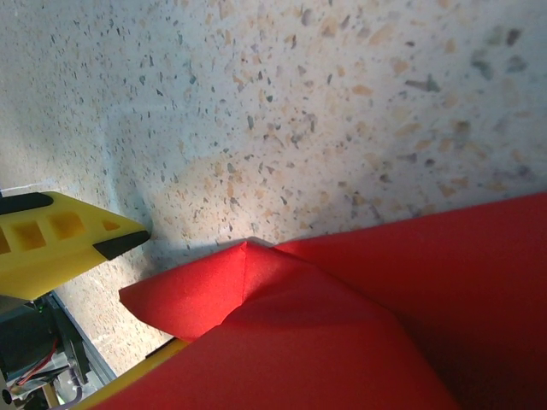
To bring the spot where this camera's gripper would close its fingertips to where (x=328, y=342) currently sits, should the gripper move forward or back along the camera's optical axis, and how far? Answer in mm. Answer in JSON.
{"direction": "back", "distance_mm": 30}

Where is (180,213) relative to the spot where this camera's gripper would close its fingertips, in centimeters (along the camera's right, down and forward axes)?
(-3.5, -3.3, 2.8)

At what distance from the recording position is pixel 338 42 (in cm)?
6.0

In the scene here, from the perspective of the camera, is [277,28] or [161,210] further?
[161,210]

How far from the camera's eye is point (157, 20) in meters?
0.100

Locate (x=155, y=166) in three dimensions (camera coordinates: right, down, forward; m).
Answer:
(-0.045, -0.016, 0.126)

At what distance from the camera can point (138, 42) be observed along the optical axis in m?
0.111

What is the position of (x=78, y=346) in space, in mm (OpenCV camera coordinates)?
(-225, 158, 379)

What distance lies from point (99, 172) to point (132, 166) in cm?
4.5

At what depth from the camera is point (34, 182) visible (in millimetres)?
319

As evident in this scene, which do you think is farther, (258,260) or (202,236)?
(202,236)

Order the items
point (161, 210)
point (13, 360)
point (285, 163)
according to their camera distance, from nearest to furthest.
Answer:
point (285, 163), point (161, 210), point (13, 360)

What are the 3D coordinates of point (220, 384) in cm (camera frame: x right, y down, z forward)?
(-1.0, 3.1, 5.8)

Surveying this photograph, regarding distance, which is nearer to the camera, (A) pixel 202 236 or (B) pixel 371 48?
(B) pixel 371 48

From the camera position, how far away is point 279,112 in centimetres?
7.5

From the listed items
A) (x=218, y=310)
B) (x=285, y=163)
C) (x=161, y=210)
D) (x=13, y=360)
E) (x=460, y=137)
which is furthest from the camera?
(x=13, y=360)

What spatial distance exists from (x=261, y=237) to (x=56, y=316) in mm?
435

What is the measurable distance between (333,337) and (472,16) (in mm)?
56

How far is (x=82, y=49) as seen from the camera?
147 millimetres

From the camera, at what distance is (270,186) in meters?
0.084

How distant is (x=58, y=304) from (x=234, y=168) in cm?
44.7

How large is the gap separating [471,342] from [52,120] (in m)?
0.250

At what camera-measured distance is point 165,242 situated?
13.8 cm

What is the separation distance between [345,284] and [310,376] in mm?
20

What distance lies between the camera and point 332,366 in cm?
6.1

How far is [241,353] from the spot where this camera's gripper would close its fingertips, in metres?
0.026

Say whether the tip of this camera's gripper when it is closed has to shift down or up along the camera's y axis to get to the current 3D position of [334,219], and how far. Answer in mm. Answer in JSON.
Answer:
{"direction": "up", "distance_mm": 32}
